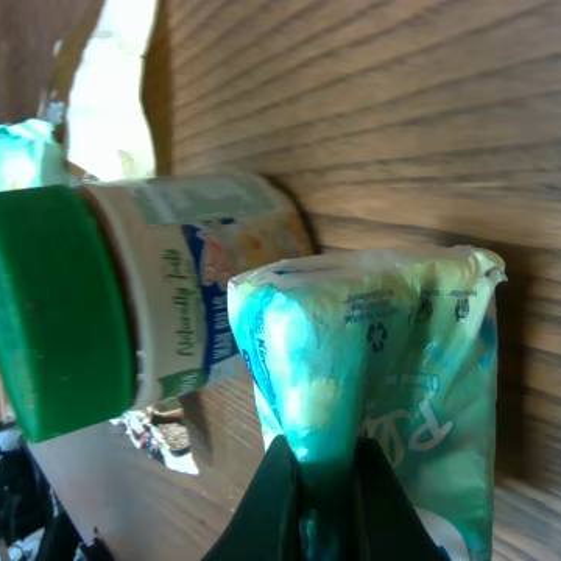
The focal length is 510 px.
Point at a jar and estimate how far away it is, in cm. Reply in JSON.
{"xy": [105, 259], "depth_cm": 11.8}
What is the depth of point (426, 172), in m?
0.12
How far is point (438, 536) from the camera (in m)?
0.10
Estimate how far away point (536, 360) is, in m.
0.11
